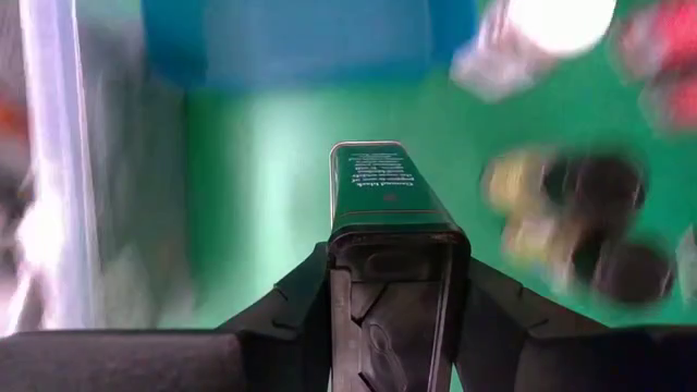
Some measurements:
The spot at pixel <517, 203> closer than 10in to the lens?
Yes

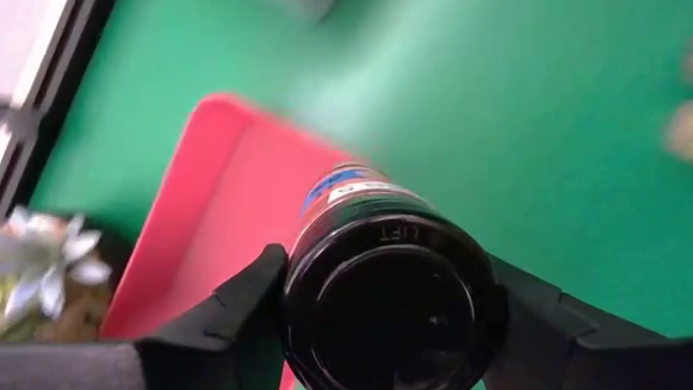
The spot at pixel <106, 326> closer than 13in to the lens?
Yes

